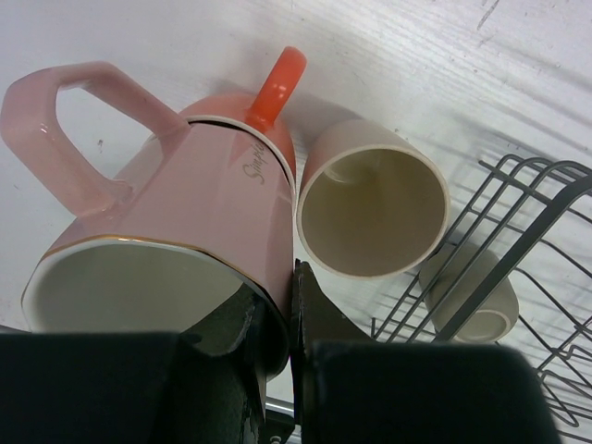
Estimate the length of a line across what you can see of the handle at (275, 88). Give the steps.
Physical span ~ 1.3 cm
Edges: (265, 82), (288, 95)
Span in the image = sqrt((288 - 265)**2 + (95 - 82)**2) = 26 px
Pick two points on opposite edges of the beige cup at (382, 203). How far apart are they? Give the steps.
Physical span ~ 7.5 cm
Edges: (301, 188), (447, 215)
Span in the image = sqrt((447 - 301)**2 + (215 - 188)**2) = 148 px
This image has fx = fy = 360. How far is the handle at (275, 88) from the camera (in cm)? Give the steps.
Distance = focal length * physical span / span in the image = 360 * 1.3 / 26 = 18.0 cm
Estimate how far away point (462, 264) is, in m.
0.264
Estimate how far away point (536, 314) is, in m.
0.354
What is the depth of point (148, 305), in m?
0.151
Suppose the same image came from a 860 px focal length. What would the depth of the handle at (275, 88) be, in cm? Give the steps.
Distance = focal length * physical span / span in the image = 860 * 1.3 / 26 = 43.0 cm
